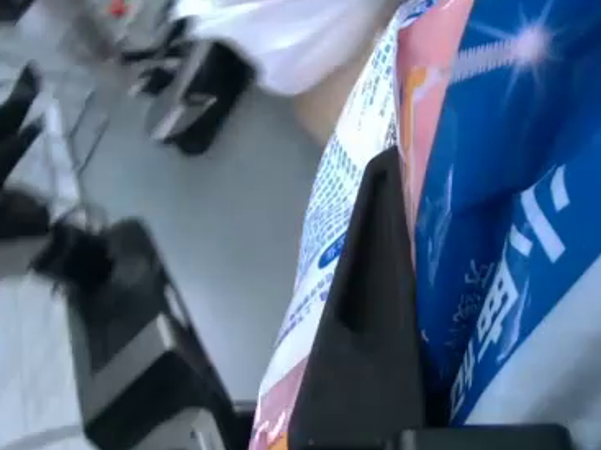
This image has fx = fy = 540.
I'd like to know which is nearer the camera: point [92, 408] or point [289, 15].
point [289, 15]

Depth reading at point [176, 121], in centimetres? Leave out the unit.
202.8

How much larger is the depth of point [185, 352] than that of point [228, 27], in centimetres? Leave out the unit.
8.6

Quick one: depth of point [184, 337], in centimetres? Leave out the unit.
64.0

Is point [158, 324] less than 100 cm from the camera? Answer yes or no.
Yes.

